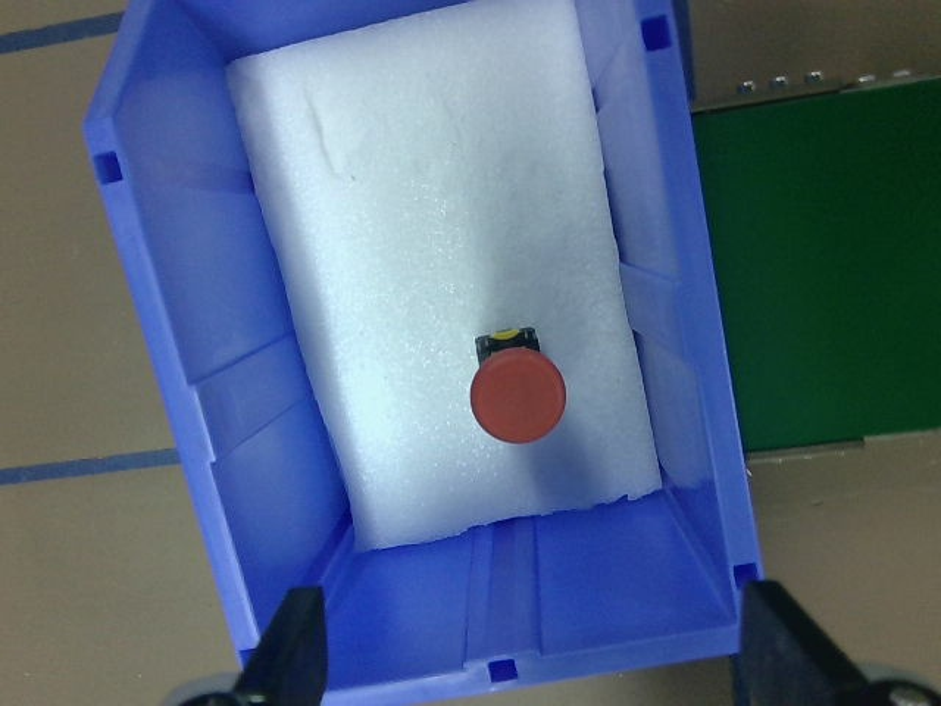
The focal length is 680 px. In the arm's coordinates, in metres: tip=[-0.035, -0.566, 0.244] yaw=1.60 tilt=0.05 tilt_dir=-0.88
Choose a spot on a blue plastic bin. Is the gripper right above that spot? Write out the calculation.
Blue plastic bin: pixel (507, 603)
Going straight down, the gripper lands at: (516, 415)
Error right in the picture: about -0.006 m
Error up in the picture: about -0.067 m
Picture right, in the arm's axes = (cos(yaw), sin(yaw)) = (cos(1.60), sin(1.60)) = (-0.029, 1.000)
Picture up, in the arm's axes = (-sin(yaw), cos(yaw)) = (-1.000, -0.029)
Move = error right * picture right + error up * picture up = -0.006 * (-0.029, 1.000) + (-0.067) * (-1.000, -0.029) = (0.067, -0.004) m
New position = tip + move = (-0.035, -0.566) + (0.067, -0.004) = (0.032, -0.570) m
Distance to move = sqrt(0.067^2 + (-0.004)^2) = 0.067 m
Lined up (within 0.02 m)? 0.067 >= 0.02, so no
